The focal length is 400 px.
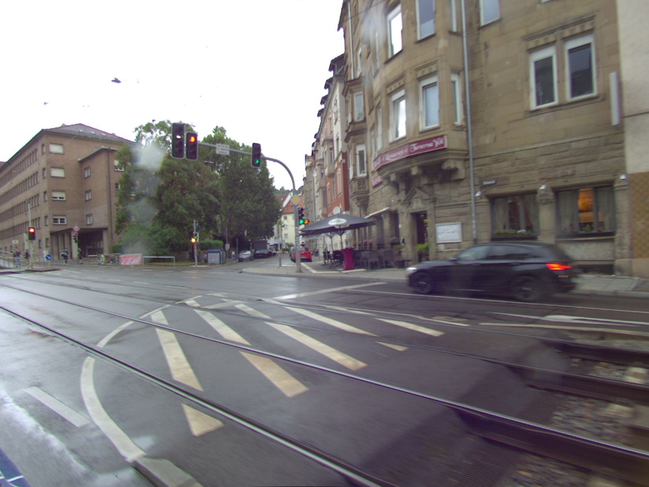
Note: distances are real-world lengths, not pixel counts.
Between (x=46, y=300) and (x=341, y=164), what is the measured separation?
28131mm

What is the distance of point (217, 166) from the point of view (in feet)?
227

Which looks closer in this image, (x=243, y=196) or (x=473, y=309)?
(x=473, y=309)

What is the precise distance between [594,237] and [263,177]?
62.3 metres

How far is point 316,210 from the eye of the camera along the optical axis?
61.8 metres

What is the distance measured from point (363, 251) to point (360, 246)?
4.38 meters

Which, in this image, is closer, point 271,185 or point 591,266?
point 591,266

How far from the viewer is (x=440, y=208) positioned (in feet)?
54.9

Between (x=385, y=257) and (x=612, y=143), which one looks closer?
(x=612, y=143)

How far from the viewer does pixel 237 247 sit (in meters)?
79.1

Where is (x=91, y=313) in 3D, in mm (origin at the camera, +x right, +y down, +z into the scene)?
(-5424, 1582, 9137)

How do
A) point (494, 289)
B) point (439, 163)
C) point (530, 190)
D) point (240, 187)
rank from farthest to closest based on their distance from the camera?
point (240, 187) > point (439, 163) > point (530, 190) > point (494, 289)

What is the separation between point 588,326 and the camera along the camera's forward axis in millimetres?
7062

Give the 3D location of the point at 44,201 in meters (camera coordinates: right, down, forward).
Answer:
(-40.66, -5.87, 56.60)

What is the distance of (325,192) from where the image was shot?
2031 inches

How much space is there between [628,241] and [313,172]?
5030cm

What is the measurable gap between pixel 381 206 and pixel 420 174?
6138 millimetres

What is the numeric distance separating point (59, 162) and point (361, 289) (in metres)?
59.9

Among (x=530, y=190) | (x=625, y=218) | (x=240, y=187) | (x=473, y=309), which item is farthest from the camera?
(x=240, y=187)

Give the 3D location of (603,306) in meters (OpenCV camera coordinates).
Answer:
(5.84, 1.29, 8.83)

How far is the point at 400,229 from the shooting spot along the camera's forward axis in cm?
2097

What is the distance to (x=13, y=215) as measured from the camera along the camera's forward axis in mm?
68988

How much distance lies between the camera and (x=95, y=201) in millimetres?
55221
